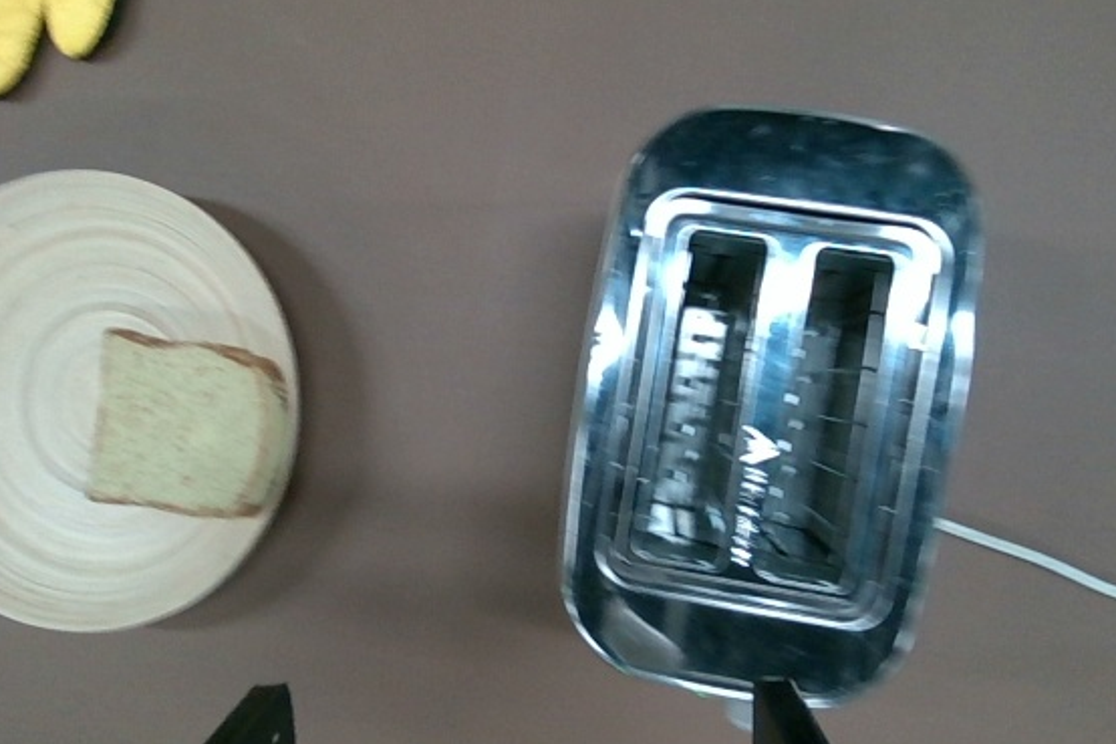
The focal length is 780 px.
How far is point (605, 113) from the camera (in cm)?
50.7
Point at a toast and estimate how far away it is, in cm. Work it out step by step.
Pixel: (184, 424)
Edges: (180, 512), (206, 342)
Size in pixels = √((206 − 180)² + (512 − 342)²) = 172 px
True size ≈ 11.1 cm
Distance from the camera = focal length × true size ÷ size in pixels = 780 × 11.1 ÷ 172 = 50.3 cm
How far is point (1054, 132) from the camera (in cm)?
47.5
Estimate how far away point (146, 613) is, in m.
0.52
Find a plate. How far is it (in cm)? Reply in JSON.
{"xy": [7, 309], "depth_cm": 53.4}
